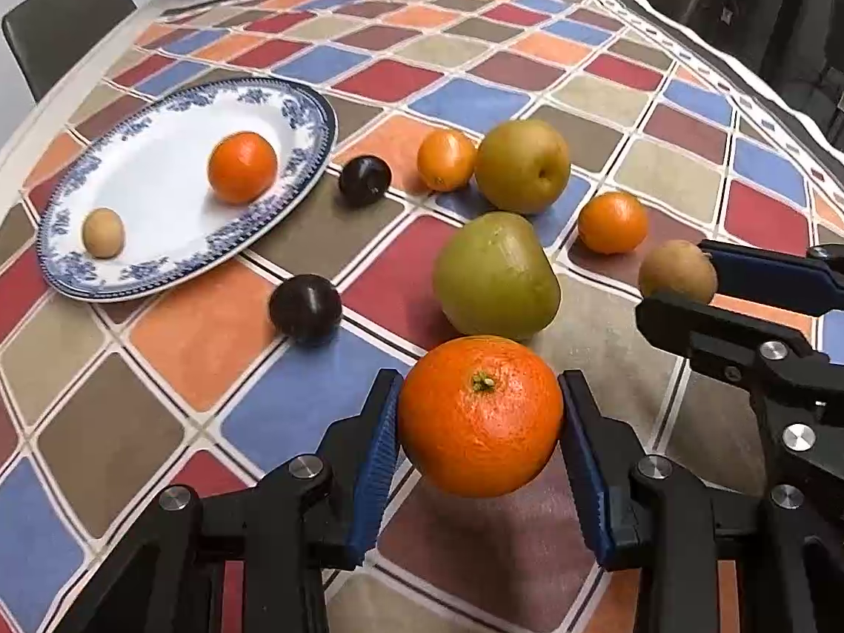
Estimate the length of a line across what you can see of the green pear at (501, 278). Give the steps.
Real span ≈ 4.1 cm
Opposite edges: (441, 306), (546, 258)
Span in pixels = sqrt((546 - 441)^2 + (306 - 258)^2) = 115 px
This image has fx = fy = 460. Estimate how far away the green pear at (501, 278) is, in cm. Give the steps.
Depth = focal length * real span / span in pixels = 460 * 4.1 / 115 = 16.4 cm
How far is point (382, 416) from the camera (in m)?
0.099
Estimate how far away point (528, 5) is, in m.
0.507
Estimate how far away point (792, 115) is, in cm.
38.2
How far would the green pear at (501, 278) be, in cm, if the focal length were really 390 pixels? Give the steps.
Depth = focal length * real span / span in pixels = 390 * 4.1 / 115 = 13.9 cm
